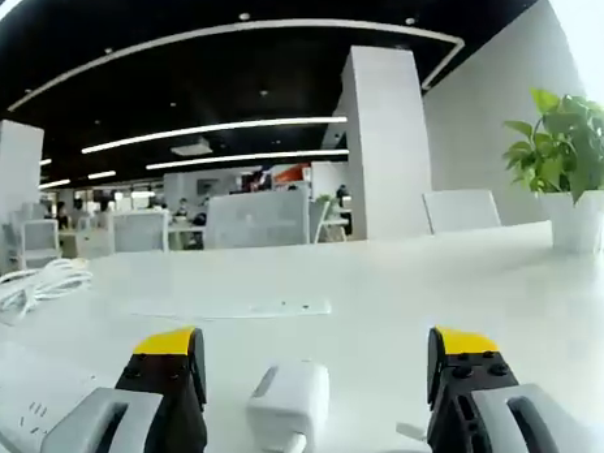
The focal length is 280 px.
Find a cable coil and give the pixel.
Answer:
(31, 287)

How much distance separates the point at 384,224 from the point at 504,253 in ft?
7.22

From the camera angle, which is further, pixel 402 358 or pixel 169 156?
pixel 169 156

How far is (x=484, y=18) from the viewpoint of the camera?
1.68 m

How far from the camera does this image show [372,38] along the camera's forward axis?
2.40 m

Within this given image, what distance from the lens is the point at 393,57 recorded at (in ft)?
8.34

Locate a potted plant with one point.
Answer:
(572, 155)

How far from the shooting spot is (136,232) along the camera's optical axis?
1.65 meters

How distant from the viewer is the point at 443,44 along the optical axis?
2.37 m

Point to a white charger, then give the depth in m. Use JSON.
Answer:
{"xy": [287, 402], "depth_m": 0.108}

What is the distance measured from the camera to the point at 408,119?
2.58 metres

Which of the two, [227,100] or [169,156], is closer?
[227,100]

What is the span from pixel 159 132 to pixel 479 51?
197.79 inches

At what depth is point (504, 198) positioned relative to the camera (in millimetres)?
2147

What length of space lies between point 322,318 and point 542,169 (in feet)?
1.67

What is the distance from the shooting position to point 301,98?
3835 millimetres

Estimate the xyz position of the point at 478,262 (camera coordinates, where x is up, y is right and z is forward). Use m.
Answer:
(-0.071, 0.331, 0.442)

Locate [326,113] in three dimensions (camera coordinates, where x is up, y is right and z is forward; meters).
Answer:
(1.897, 0.394, 4.374)

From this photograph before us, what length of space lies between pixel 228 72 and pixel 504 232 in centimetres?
343.1

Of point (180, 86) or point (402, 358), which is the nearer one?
point (402, 358)

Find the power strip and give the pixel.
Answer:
[11, 387]
